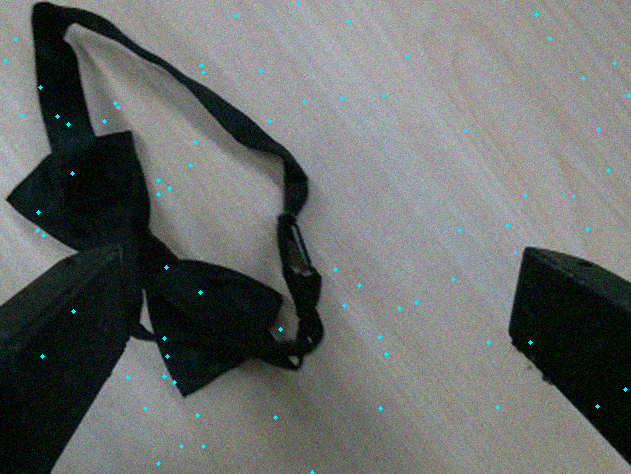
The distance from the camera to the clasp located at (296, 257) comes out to sixteen centimetres.
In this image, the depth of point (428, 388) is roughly eighteen centimetres.
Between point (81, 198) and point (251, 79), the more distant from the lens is point (251, 79).
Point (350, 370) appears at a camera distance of seventeen centimetres.
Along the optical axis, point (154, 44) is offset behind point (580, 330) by nine centimetres.
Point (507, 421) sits eighteen centimetres from the camera.
